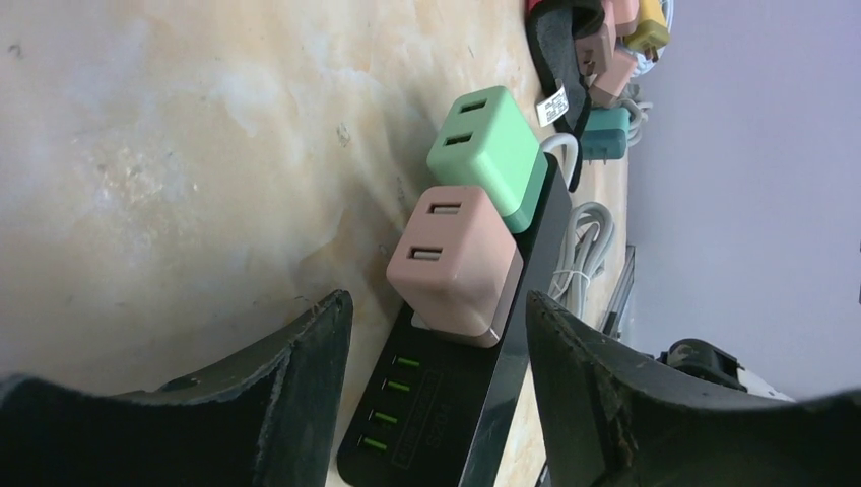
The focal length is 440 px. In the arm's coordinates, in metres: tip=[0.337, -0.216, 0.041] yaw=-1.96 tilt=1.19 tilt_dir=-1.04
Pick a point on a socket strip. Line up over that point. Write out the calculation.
Socket strip: at (425, 436)
Spot straight below the gripper: (437, 300)
Gap right in the image ≈ -0.005 m
Gap up in the image ≈ -0.045 m
Image right, in the arm's axes = (cos(yaw), sin(yaw)) = (cos(-1.96), sin(-1.96)) = (-0.379, -0.925)
Image up, in the arm's axes = (-sin(yaw), cos(yaw)) = (0.925, -0.379)
Move = gap right · image right + gap up · image up = -0.005 · (-0.379, -0.925) + (-0.045) · (0.925, -0.379) = (-0.040, 0.022) m
New position = tip + move = (0.337, -0.216) + (-0.040, 0.022) = (0.297, -0.194) m
Distance to move = √((-0.040)² + 0.022²) = 0.046 m
Lined up to begin with (within 0.02 m)? 0.046 ≥ 0.02, so no
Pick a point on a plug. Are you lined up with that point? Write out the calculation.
Plug: at (456, 264)
Spot straight below the gripper: (437, 300)
Gap right in the image ≈ -0.013 m (measured in the arm's xy plane; from this camera angle, the point appears right of the landing spot)
Gap up in the image ≈ 0.014 m
Image right, in the arm's axes = (cos(yaw), sin(yaw)) = (cos(-1.96), sin(-1.96)) = (-0.379, -0.925)
Image up, in the arm's axes = (-sin(yaw), cos(yaw)) = (0.925, -0.379)
Move = gap right · image right + gap up · image up = -0.013 · (-0.379, -0.925) + 0.014 · (0.925, -0.379) = (0.018, 0.007) m
New position = tip + move = (0.337, -0.216) + (0.018, 0.007) = (0.355, -0.209) m
Distance to move = √(0.018² + 0.007²) = 0.019 m
Lined up (within 0.02 m)? 0.019 < 0.02, so yes
